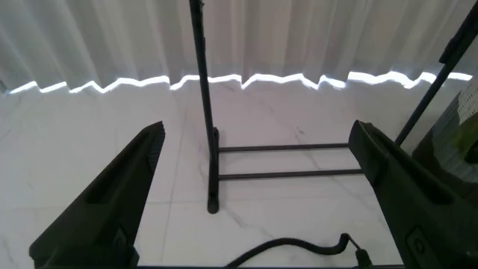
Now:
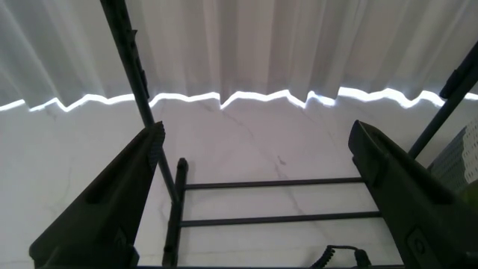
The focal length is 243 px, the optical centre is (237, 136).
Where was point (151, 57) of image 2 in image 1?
[180, 43]
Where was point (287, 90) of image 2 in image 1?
[301, 74]
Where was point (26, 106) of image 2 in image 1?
[67, 88]
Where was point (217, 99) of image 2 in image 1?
[238, 80]
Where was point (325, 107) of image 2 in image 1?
[335, 89]
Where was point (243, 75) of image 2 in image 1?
[262, 59]
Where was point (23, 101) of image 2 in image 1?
[65, 84]
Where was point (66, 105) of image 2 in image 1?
[102, 87]
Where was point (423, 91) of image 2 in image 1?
[423, 73]
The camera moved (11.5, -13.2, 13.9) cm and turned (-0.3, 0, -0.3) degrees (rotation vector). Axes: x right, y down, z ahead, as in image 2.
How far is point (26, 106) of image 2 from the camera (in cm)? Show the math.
Same point in image 1: (67, 88)
Lens distortion: small
With the camera's turn undone = (67, 88) rotated by (0.3, 0, 0.3) degrees = (67, 86)
Shift in x = 67 - 26 = 41 px
Pixels from centre = 67 - 237 = -170 px
Depth = (focal length × move right - pixels from centre × move ahead) / shift = (243 × 11.5 - (-170) × 13.9) / 41 = (2794.5 - (-2363)) / 41 = 5157.5 / 41 = 125.8 cm
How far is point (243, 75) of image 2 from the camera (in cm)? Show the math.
Same point in image 1: (262, 59)
Lens distortion: small
With the camera's turn undone = (262, 59) rotated by (0.3, 0, 0.3) degrees = (262, 58)
Shift in x = 262 - 243 = 19 px
Pixels from centre = 262 - 237 = 25 px
Depth = (focal length × move right - pixels from centre × move ahead) / shift = (243 × 11.5 - 25 × 13.9) / 19 = (2794.5 - 347.5) / 19 = 2447 / 19 = 128.8 cm
